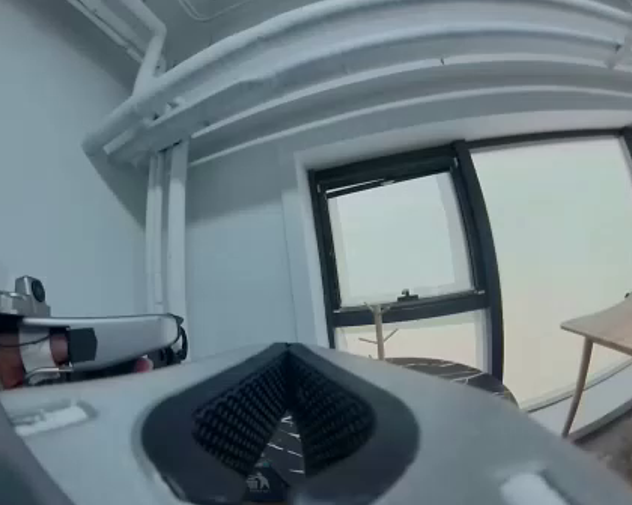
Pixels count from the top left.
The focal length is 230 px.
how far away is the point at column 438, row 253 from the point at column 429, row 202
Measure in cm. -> 30.5 cm
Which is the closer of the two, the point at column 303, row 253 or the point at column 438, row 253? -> the point at column 303, row 253
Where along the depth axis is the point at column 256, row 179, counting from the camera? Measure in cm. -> 114.3 cm
